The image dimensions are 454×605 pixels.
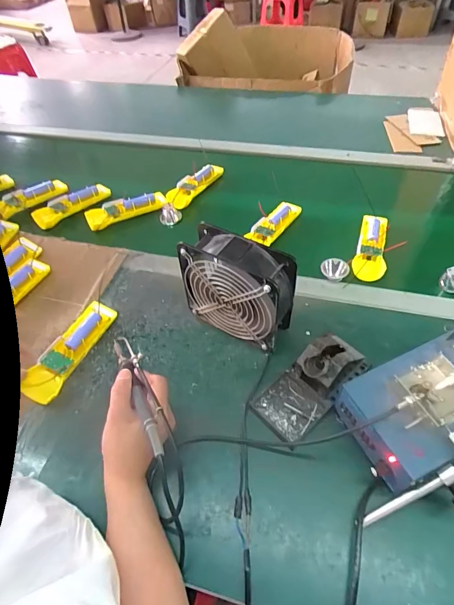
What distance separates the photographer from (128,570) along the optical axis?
1.009 ft

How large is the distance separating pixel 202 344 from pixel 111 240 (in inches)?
11.07

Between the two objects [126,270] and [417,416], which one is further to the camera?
[126,270]

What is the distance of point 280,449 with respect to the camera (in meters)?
0.431

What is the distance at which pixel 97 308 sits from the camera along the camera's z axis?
1.701ft

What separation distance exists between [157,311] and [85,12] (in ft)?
5.880

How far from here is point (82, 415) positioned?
0.451 m

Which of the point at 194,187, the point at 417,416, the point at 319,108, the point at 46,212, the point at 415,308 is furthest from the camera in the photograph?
the point at 319,108

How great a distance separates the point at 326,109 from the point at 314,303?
0.702 meters

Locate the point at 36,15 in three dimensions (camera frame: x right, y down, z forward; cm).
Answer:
(-76.5, -115.5, 147.6)

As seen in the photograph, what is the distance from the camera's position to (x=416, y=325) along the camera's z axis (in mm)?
539

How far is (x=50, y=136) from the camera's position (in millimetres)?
788

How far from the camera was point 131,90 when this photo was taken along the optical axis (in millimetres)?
941

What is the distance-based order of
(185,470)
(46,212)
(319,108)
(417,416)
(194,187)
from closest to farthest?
(417,416) < (185,470) < (46,212) < (194,187) < (319,108)

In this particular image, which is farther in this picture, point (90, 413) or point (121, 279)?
point (121, 279)

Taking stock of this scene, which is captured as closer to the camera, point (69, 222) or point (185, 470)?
point (185, 470)

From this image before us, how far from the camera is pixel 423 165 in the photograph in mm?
814

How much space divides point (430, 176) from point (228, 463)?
763 mm

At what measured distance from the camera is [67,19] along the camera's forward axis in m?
1.544

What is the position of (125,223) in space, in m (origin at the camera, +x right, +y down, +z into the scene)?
(-0.186, -0.145, 0.672)

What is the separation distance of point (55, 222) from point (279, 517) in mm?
562

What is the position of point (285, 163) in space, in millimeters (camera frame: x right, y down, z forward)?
(133, -315, 832)

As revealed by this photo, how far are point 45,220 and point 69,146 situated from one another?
258mm
